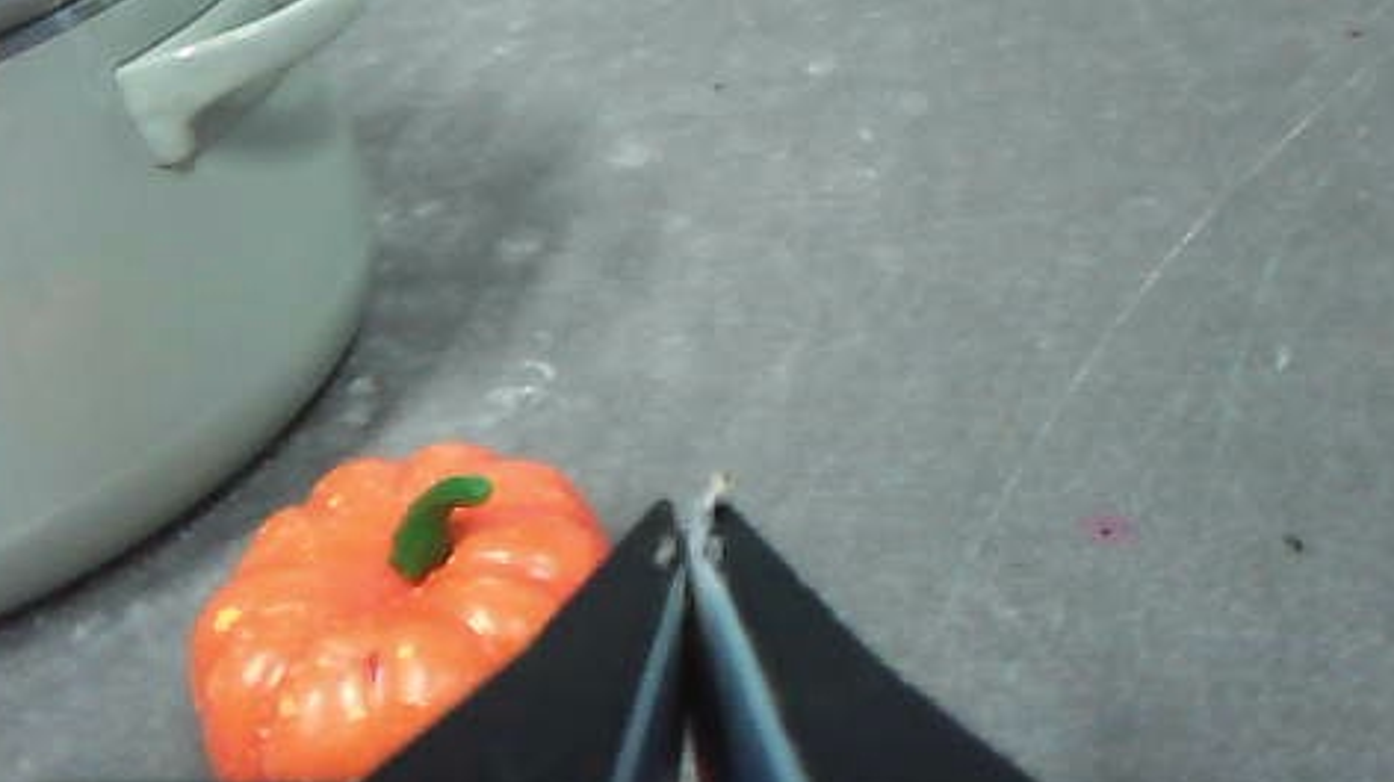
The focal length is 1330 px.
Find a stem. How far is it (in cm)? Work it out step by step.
Pixel: (420, 544)
Edge pixels: (400, 574), (466, 476)
Span in the image = √((466 − 400)² + (574 − 476)²) = 118 px
True span ≈ 2.1 cm
Depth = focal length × true span / span in the image = 1330 × 2.1 / 118 = 23.7 cm
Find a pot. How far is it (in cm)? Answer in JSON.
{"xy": [54, 205], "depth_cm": 28.0}
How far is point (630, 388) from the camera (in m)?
0.361
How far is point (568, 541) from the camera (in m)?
0.245
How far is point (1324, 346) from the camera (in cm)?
32.4
